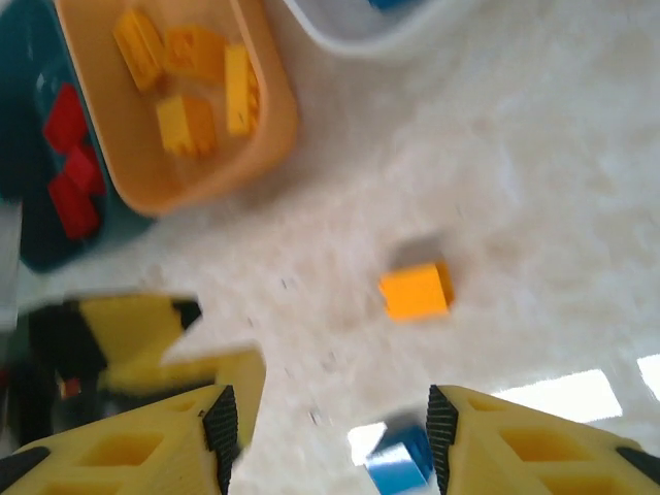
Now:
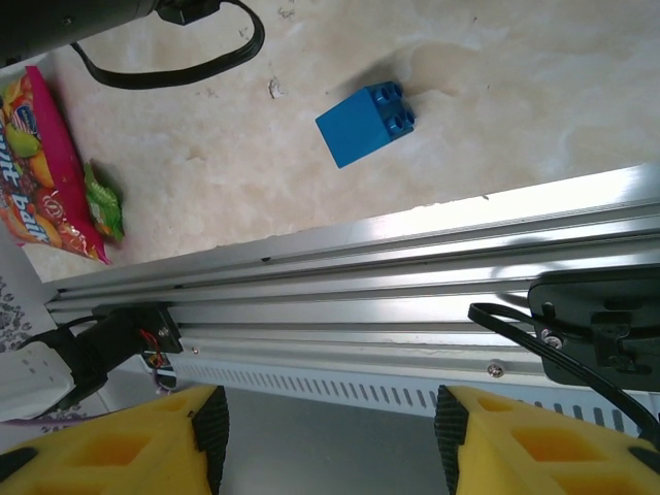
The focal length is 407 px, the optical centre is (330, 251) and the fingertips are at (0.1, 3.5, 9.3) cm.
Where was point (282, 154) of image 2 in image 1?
[322, 466]
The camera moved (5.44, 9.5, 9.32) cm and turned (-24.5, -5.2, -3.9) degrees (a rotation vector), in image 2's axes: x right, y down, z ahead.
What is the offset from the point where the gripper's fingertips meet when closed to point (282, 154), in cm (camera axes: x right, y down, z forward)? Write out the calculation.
Match in image 1: (322, 466)
Lens distortion: small
Without the rotation = (322, 466) rotated by (24.5, 5.2, 3.9) degrees = (351, 275)
Shift in y = 275 − 154 = 121 px
Pixels from centre = 275 − 251 = 24 px
Depth = (focal length × move down − pixels from centre × move ahead) ÷ shift = (407 × 9.5 − 24 × 9.32) ÷ 121 = (3866.5 − 223.68) ÷ 121 = 3642.82 ÷ 121 = 30.1 cm
Right of the camera = (x − centre x) × depth ÷ focal length = (282 − 330) × 30.1 ÷ 407 = -3.5 cm
Down from the camera = (y − centre y) × depth ÷ focal length = (154 − 251) × 30.1 ÷ 407 = -7.2 cm
Offset = (right, down, depth) − fingertips = (-3.5, -7.2, 30.1) − (0.1, 3.5, 9.3) = (-3.6, -10.7, 20.8) cm
Between the fingers? no
